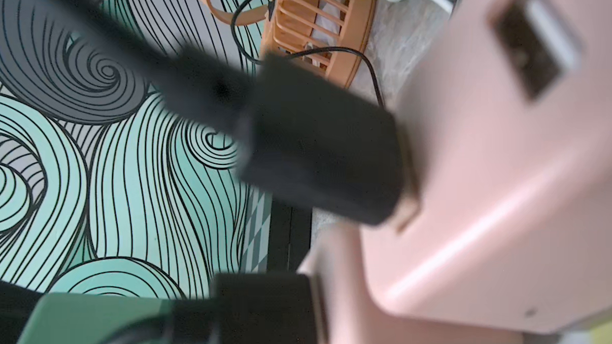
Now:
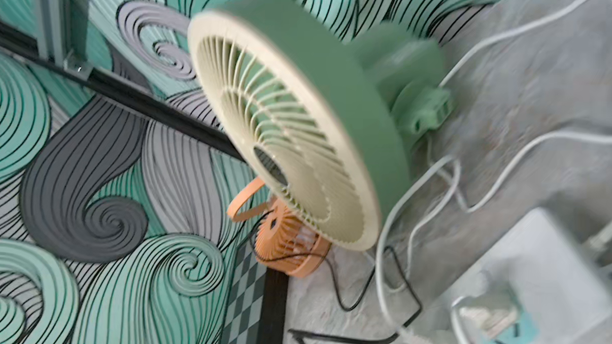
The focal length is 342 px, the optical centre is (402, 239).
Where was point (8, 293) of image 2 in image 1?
[0, 159]
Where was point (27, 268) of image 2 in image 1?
[14, 129]
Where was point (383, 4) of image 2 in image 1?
out of view
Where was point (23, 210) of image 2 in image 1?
out of view
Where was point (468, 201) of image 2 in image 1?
out of view
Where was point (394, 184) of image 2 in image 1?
out of view
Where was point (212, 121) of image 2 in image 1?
out of view
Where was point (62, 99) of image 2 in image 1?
out of view
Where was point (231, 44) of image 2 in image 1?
out of view
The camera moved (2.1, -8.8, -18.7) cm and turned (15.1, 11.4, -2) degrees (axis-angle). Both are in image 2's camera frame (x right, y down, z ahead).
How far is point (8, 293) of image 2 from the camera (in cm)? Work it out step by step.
In image 1: (0, 159)
Lens distortion: small
Corrected for the turn = (0, 159) rotated by (-15.1, -11.4, 2) degrees = (-187, 221)
Shift in x = -187 - 8 = -195 px
Pixels from centre = -187 - 402 = -589 px
Depth = (focal length * move right - pixels from centre * move ahead) / shift = (342 * 2.1 - (-589) * (-18.7)) / (-195) = (718.2 - 11014.3) / (-195) = -10296.1 / (-195) = 52.8 cm
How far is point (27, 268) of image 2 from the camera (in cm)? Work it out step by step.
In image 1: (14, 129)
Lens distortion: small, but non-square pixels can throw off triangulation
Estimated depth ≈ 54.0 cm
